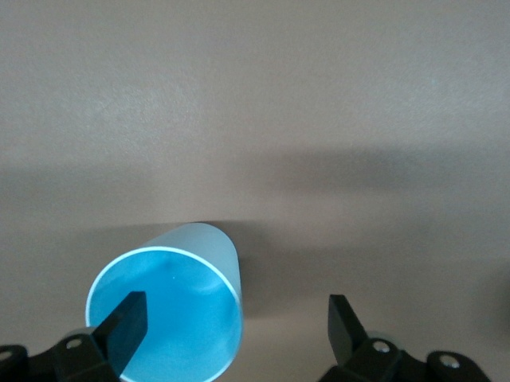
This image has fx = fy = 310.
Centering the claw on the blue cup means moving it 0.042 m left and 0.001 m up.
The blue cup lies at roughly 0.229 m from the camera.
